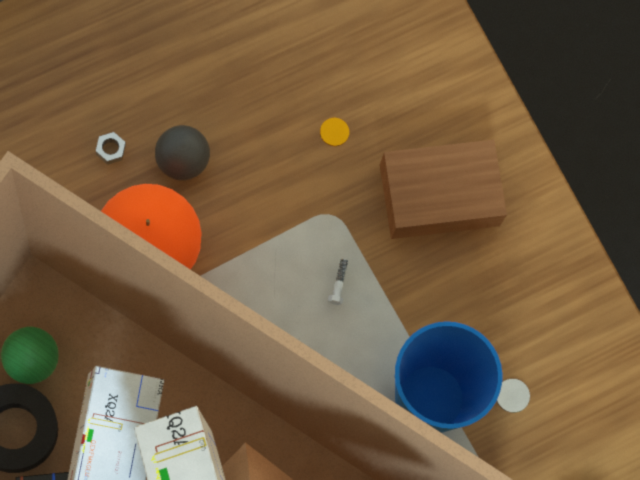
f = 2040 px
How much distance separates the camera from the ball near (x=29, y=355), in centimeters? 140 centimetres from the camera.
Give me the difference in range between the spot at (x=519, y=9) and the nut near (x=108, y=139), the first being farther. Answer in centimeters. The spot at (x=519, y=9) is 80 centimetres farther back.
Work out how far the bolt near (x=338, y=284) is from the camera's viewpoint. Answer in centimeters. The bolt near (x=338, y=284) sits about 146 centimetres away.
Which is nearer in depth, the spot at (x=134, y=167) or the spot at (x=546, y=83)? That's the spot at (x=134, y=167).
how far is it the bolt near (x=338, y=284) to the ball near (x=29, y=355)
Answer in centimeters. About 23 centimetres, straight-line.
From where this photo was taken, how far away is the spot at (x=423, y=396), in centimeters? It's roughly 145 centimetres from the lens.
